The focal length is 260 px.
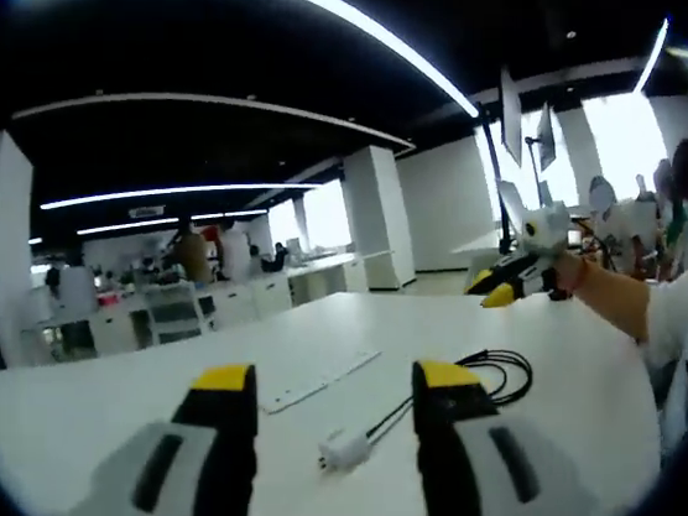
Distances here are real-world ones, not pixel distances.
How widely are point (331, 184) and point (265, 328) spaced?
562.9cm

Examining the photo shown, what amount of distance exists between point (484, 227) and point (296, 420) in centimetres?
489.6

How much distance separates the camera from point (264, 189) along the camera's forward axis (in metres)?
5.864

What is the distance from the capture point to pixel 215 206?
538.8 centimetres

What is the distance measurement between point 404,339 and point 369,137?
4539 mm

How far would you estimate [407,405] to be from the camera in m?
0.355

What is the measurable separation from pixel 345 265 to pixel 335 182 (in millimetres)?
3346

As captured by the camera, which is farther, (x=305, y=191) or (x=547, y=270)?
(x=305, y=191)

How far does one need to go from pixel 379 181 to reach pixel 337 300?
12.370 feet

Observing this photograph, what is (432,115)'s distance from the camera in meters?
3.904

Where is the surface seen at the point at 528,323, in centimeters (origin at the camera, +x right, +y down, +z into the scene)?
(44.9, 16.3, 50.2)

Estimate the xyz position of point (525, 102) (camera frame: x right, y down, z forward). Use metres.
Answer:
(3.227, -2.635, 3.110)

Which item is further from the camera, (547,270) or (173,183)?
(173,183)

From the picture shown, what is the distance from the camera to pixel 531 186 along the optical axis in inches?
135.59

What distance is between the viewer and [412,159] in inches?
205.17

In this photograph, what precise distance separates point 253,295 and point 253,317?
216 mm

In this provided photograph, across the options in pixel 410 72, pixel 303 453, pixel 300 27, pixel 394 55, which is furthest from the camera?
pixel 410 72

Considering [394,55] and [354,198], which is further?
[354,198]

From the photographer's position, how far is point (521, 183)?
140.90 inches

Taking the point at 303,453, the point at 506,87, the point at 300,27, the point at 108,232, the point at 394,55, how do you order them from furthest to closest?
1. the point at 108,232
2. the point at 394,55
3. the point at 300,27
4. the point at 506,87
5. the point at 303,453

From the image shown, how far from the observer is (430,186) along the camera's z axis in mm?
5037

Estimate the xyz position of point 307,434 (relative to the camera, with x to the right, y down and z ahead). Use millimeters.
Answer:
(-49, 259, 316)

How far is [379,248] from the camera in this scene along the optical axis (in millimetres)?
4751
